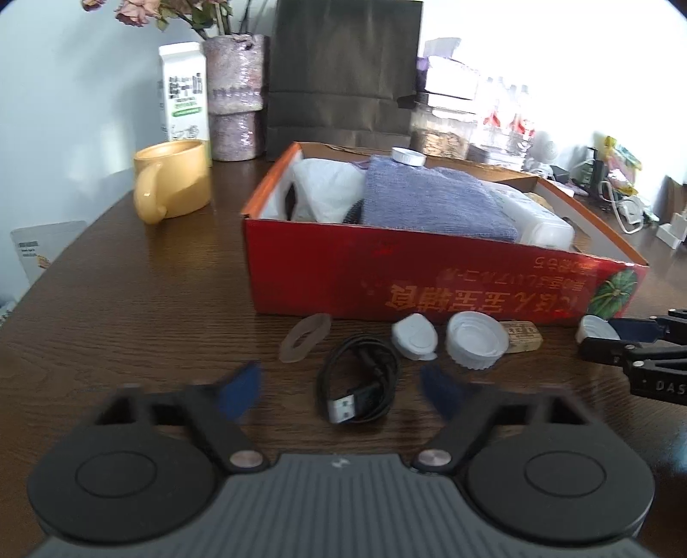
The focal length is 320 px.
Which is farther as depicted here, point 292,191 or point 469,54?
point 469,54

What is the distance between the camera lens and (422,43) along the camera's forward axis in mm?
501

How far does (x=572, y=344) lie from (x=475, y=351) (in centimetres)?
10.5

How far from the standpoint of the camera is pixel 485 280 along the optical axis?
0.189 meters

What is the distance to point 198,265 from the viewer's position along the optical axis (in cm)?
25.9

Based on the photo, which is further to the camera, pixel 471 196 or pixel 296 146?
pixel 296 146

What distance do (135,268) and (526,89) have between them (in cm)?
78.8

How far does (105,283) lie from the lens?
0.229 meters

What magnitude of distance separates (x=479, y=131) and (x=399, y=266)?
566mm

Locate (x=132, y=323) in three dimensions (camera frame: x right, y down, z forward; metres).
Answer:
(-0.151, 0.027, 0.195)

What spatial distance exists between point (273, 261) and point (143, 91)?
661mm

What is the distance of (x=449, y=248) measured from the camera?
0.174 m

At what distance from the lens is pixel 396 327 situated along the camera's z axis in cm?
19.0

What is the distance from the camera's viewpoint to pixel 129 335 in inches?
7.35

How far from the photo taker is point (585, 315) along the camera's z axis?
0.688ft

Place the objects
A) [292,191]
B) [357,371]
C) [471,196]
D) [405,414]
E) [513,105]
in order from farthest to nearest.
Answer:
[513,105] > [292,191] > [471,196] > [357,371] > [405,414]

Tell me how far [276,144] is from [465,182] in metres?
0.400

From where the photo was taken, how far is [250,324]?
207mm

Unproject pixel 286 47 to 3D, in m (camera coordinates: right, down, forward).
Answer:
(-0.093, -0.401, 0.425)

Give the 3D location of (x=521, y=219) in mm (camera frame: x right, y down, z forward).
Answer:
(129, -48, 201)

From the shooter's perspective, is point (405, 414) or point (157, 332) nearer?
point (405, 414)

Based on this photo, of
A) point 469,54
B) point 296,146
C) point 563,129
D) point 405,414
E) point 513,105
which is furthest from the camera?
point 563,129

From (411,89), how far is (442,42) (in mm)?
130
